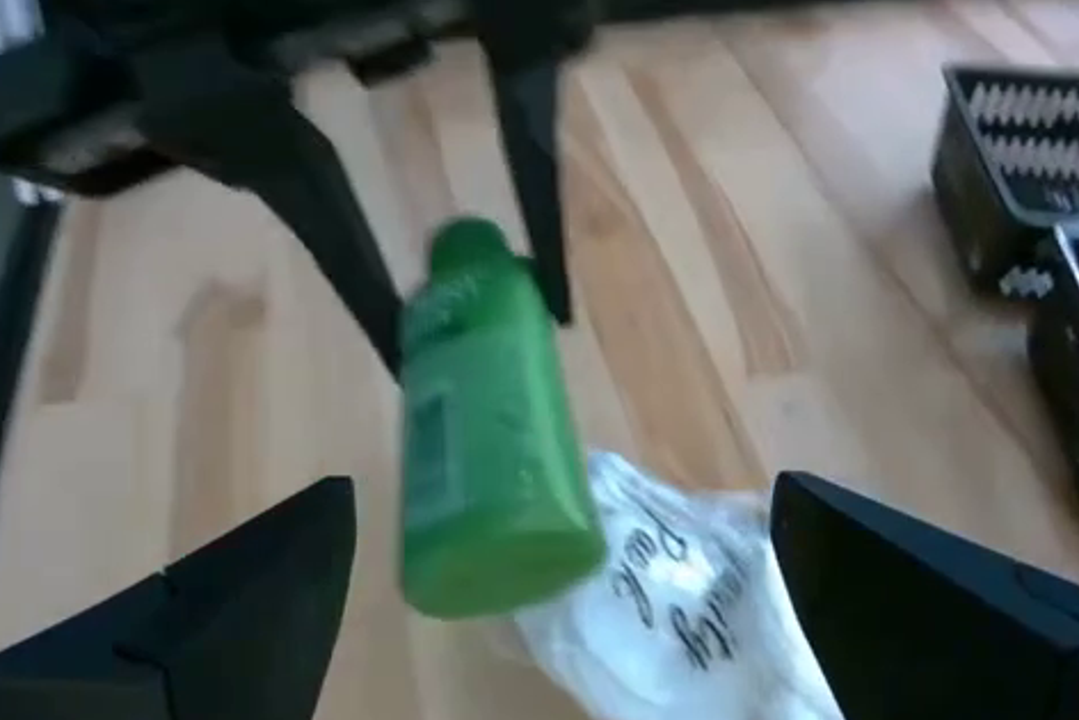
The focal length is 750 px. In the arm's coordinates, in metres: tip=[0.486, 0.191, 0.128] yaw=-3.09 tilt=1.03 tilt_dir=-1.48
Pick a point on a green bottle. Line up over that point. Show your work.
Green bottle: at (501, 531)
Going straight down, the gripper lands at: (581, 563)
Error right in the picture ≈ -0.013 m
Error up in the picture ≈ 0.003 m
Picture right, in the arm's axes = (cos(yaw), sin(yaw)) = (cos(-3.09), sin(-3.09)) = (-0.999, -0.052)
Picture up, in the arm's axes = (-sin(yaw), cos(yaw)) = (0.052, -0.999)
Move = error right * picture right + error up * picture up = -0.013 * (-0.999, -0.052) + 0.003 * (0.052, -0.999) = (0.013, -0.002) m
Target = tip + move = (0.486, 0.191) + (0.013, -0.002) = (0.499, 0.189) m
Length of the move = sqrt(0.013^2 + (-0.002)^2) = 0.013 m
Lined up already (within 0.02 m)? 0.013 < 0.02, so yes
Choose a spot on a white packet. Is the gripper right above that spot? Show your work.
White packet: at (668, 643)
Going straight down, the gripper lands at: (581, 563)
Error right in the picture ≈ 0.026 m
Error up in the picture ≈ 0.018 m (measured parallel to the ground, though from here the point appears below the landing spot)
Picture right, in the arm's axes = (cos(yaw), sin(yaw)) = (cos(-3.09), sin(-3.09)) = (-0.999, -0.052)
Picture up, in the arm's axes = (-sin(yaw), cos(yaw)) = (0.052, -0.999)
Move = error right * picture right + error up * picture up = 0.026 * (-0.999, -0.052) + 0.018 * (0.052, -0.999) = (-0.025, -0.019) m
Target = tip + move = (0.486, 0.191) + (-0.025, -0.019) = (0.461, 0.172) m
Length of the move = sqrt((-0.025)^2 + (-0.019)^2) = 0.031 m
Lined up (within 0.02 m)? 0.031 >= 0.02, so no
